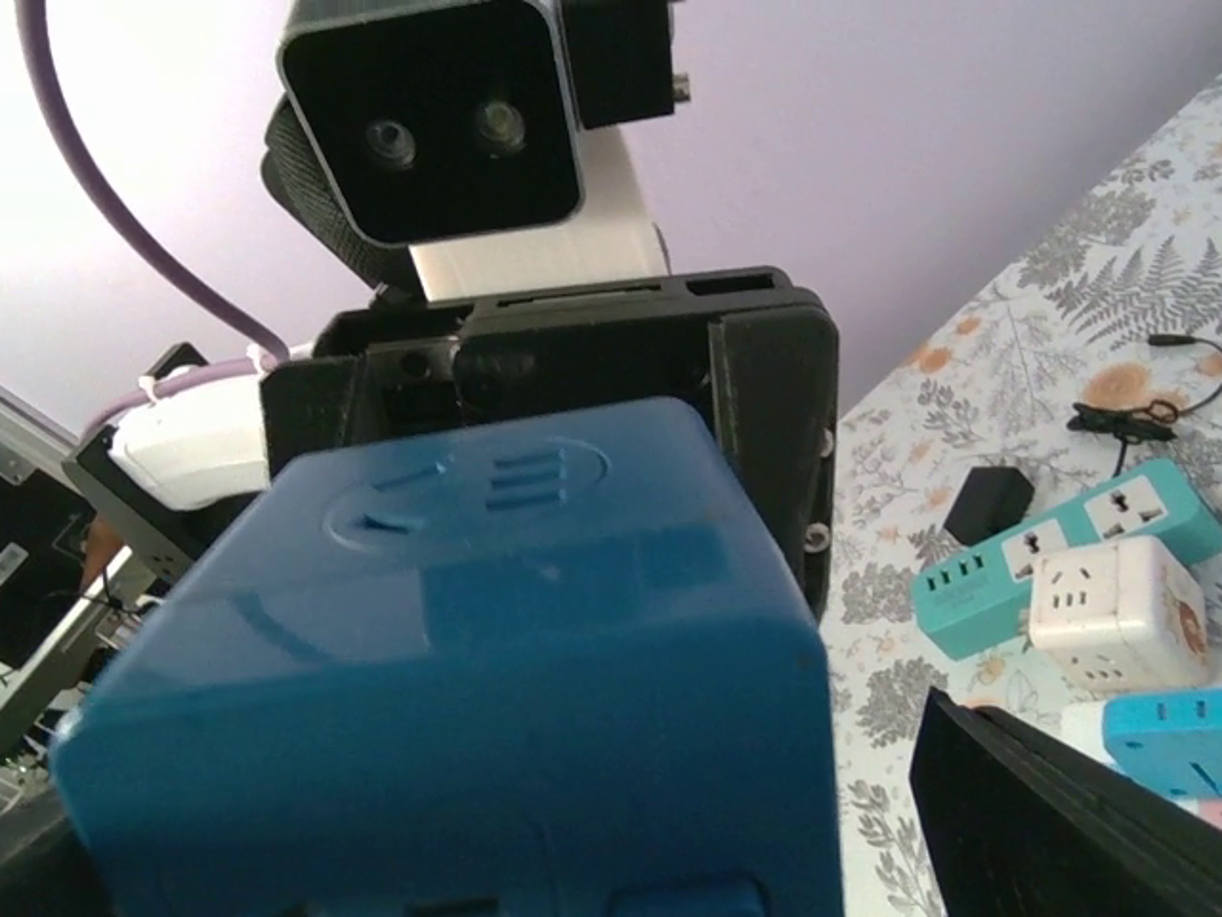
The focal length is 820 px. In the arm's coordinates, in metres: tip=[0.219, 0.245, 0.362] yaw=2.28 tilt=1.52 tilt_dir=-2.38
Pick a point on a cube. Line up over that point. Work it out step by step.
Cube: pixel (464, 669)
Spot straight below the gripper: (587, 757)
Offset right in the picture ≈ 0.019 m, after correcting for the viewing angle (in raw pixels, the point is left of the landing spot)
Offset up in the picture ≈ -0.026 m, after correcting for the viewing angle (in raw pixels, the point is above the landing spot)
Picture right, in the arm's axes = (cos(yaw), sin(yaw)) = (cos(2.28), sin(2.28)) = (-0.651, 0.759)
Picture up, in the arm's axes = (-sin(yaw), cos(yaw)) = (-0.759, -0.651)
Move = offset right × picture right + offset up × picture up = 0.019 × (-0.651, 0.759) + (-0.026) × (-0.759, -0.651) = (0.007, 0.031) m
New position = tip + move = (0.219, 0.245) + (0.007, 0.031) = (0.226, 0.276) m
Distance to move = √(0.007² + 0.031²) = 0.032 m
Lined up before the move (within 0.02 m)? 0.032 ≥ 0.02, so no
